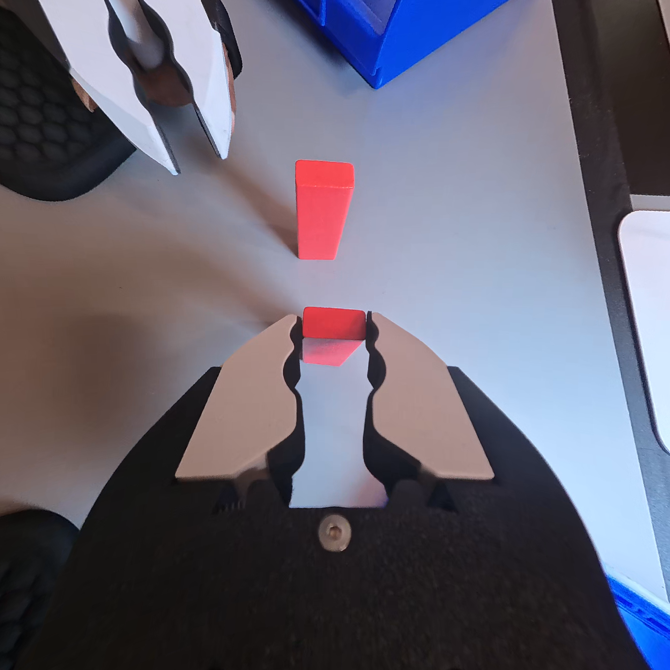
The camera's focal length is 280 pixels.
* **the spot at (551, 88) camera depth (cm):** 28.4
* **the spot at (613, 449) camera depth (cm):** 23.1
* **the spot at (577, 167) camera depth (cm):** 27.2
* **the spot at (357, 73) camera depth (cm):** 26.2
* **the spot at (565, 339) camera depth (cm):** 24.2
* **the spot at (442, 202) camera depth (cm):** 25.0
